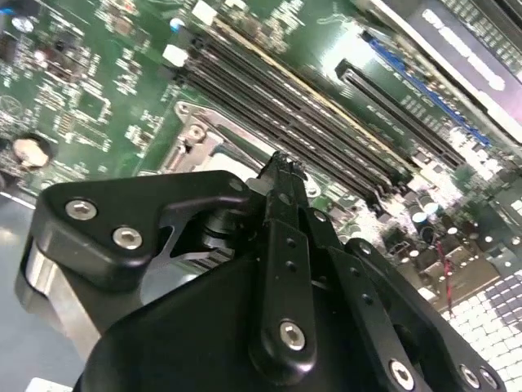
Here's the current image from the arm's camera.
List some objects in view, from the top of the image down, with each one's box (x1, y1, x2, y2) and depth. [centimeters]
- green motherboard: [0, 0, 520, 237]; 17.6 cm
- red wire: [436, 241, 453, 318]; 22.0 cm

